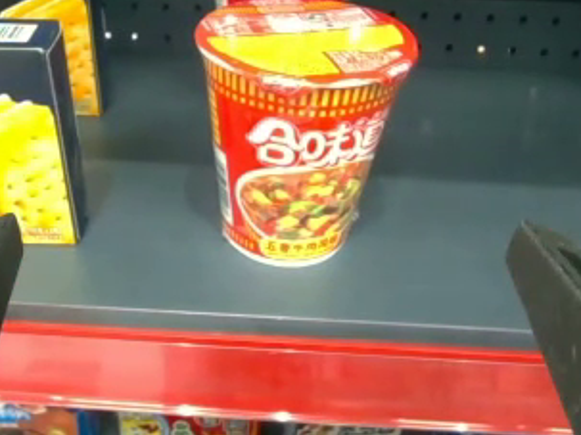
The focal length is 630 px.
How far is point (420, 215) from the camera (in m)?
0.33
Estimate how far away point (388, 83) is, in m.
0.24
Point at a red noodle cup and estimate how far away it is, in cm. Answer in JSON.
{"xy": [311, 58], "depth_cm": 24.0}
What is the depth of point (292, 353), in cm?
26.8
